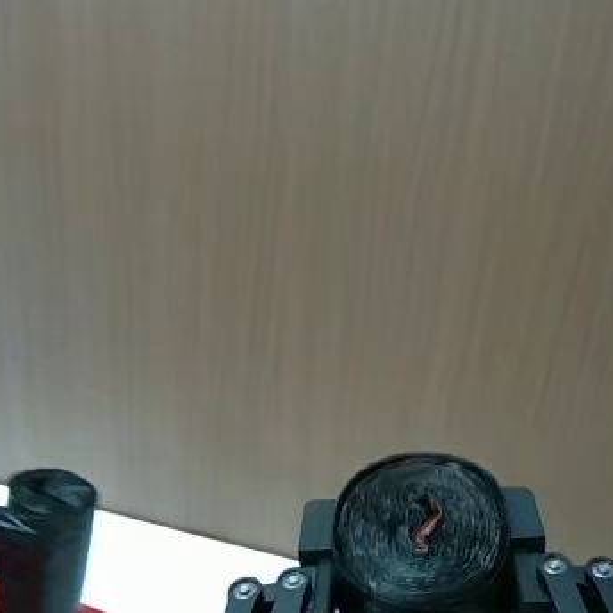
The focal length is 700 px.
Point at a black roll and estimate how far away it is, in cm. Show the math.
Position in the image: (425, 588)
Edge pixels: (337, 568), (507, 554)
Apparent span = √((507 − 337)² + (568 − 554)²) = 171 px
Real span ≈ 3.3 cm
Depth = focal length × real span ÷ apparent span = 700 × 3.3 ÷ 171 = 13.5 cm
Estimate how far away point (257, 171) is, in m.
0.467
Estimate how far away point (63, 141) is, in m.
0.490
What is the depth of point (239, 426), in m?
0.536
